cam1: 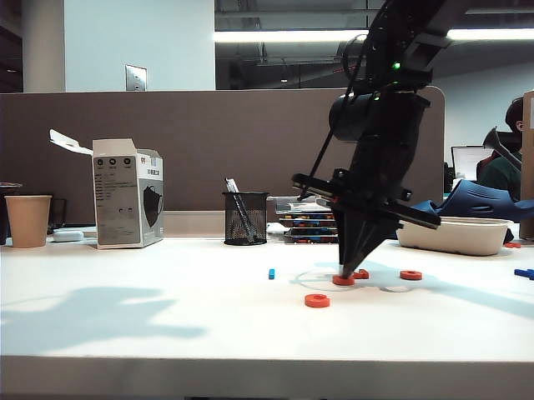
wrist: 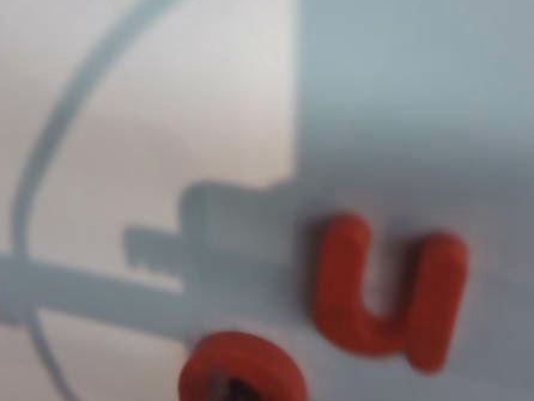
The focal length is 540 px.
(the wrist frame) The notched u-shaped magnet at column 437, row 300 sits 81 mm from the camera.
